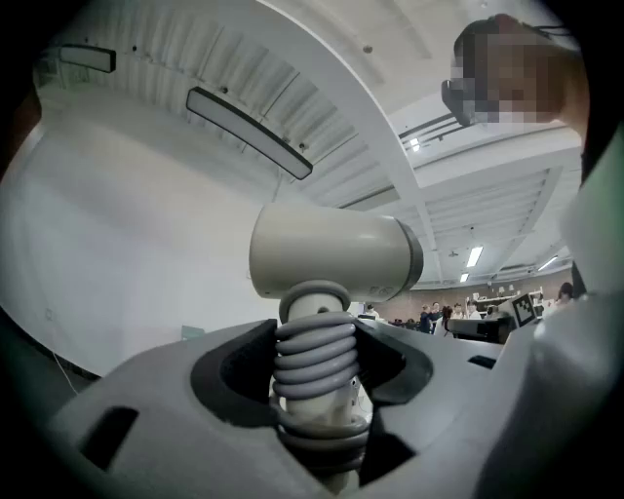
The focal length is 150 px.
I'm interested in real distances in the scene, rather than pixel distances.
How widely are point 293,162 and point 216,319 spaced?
148.9cm

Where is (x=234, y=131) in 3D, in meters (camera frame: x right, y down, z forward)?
(-0.599, -0.904, 0.873)

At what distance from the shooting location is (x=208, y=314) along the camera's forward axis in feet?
3.324

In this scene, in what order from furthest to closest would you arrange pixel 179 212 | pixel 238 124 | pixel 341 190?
pixel 341 190
pixel 179 212
pixel 238 124

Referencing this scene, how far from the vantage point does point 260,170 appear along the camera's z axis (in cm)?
160.0

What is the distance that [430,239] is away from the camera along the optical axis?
2250mm

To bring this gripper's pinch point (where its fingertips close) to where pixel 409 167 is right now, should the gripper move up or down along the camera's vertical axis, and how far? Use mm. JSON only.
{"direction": "up", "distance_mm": 804}

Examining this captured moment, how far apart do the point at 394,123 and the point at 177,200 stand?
6.660 ft

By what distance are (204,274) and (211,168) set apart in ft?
3.377

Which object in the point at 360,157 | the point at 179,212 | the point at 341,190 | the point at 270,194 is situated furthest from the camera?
the point at 341,190

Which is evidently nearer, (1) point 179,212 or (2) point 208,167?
(1) point 179,212

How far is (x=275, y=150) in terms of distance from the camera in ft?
3.430

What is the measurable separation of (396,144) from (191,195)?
70.39 inches

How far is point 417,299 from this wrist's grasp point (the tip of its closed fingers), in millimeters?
7517

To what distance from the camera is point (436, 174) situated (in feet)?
3.900

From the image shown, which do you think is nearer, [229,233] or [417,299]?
[229,233]

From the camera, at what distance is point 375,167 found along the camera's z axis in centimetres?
146.4

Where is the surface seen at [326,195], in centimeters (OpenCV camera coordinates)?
(19.6, -77.6, 206.5)

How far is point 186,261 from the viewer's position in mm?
971

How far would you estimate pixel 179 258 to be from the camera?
935 mm

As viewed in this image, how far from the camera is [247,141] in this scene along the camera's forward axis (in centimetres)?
97.0

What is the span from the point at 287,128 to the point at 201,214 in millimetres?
1134

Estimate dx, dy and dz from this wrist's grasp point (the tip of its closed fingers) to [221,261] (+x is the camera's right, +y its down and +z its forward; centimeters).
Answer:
(-80.8, 6.2, 106.7)

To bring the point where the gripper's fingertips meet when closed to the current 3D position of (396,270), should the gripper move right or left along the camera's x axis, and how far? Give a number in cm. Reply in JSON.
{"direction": "right", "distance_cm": 5.3}

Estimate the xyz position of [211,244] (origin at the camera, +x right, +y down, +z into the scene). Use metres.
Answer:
(-0.882, -0.039, 1.133)

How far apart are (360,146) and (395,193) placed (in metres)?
0.741

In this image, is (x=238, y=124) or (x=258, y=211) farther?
(x=258, y=211)
